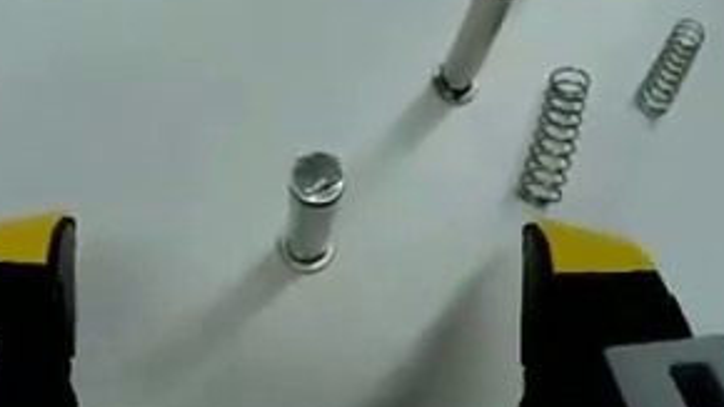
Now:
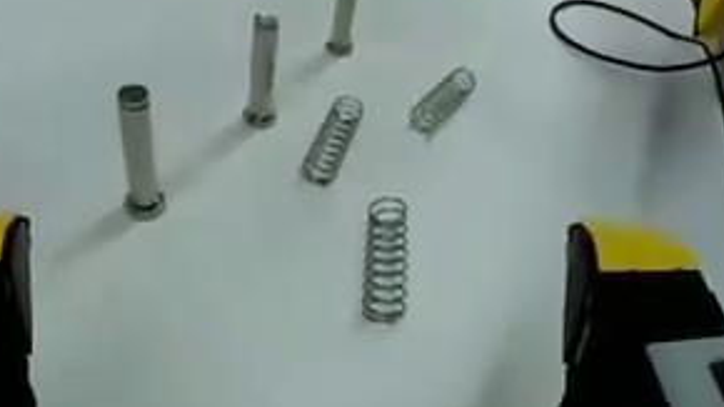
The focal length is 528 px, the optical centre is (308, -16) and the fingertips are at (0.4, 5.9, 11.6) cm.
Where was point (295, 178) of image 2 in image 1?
[505, 193]
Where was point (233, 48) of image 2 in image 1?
out of view
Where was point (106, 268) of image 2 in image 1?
[262, 346]
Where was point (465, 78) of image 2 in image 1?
[693, 32]
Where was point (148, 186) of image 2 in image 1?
[318, 245]
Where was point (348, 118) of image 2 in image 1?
[574, 102]
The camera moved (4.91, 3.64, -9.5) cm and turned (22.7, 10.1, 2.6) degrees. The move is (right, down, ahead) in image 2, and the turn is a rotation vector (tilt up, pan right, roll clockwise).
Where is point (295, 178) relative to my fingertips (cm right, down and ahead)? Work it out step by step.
Same point in image 1: (505, 193)
Lens distortion: significant, but it mostly cancels in the depth
Corrected for the turn = (505, 193) rotated by (-22.7, -10.1, -2.6) degrees = (459, 464)
Disparity in y = 464 - 178 = 286 px
Pixels from centre = 464 - (-16) = 480 px
Depth = (focal length * move down - pixels from centre * move ahead) / disparity = (528 * 3.64 - 480 * (-9.5)) / 286 = (1921.92 - (-4560)) / 286 = 6481.92 / 286 = 22.7 cm
Right of the camera: about -0.6 cm
Down from the camera: about 8.8 cm
From the fingertips = (right, down, depth) - fingertips = (-0.6, 8.8, 22.7) - (0.4, 5.9, 11.6) = (-1.0, 2.9, 11.1) cm
Between the fingers? no
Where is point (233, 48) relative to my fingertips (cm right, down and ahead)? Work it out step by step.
Same point in image 1: out of view, so can't triangulate
Depth by eye: about 31.9 cm
Right of the camera = (x - centre x) * depth / focal length = (233 - 308) * 31.9 / 528 = -4.5 cm
Down from the camera = (y - centre y) * depth / focal length = (48 - (-16)) * 31.9 / 528 = 3.9 cm
From the fingertips = (right, down, depth) - fingertips = (-4.5, 3.9, 31.9) - (0.4, 5.9, 11.6) = (-4.9, -2.0, 20.3) cm
Between the fingers? no
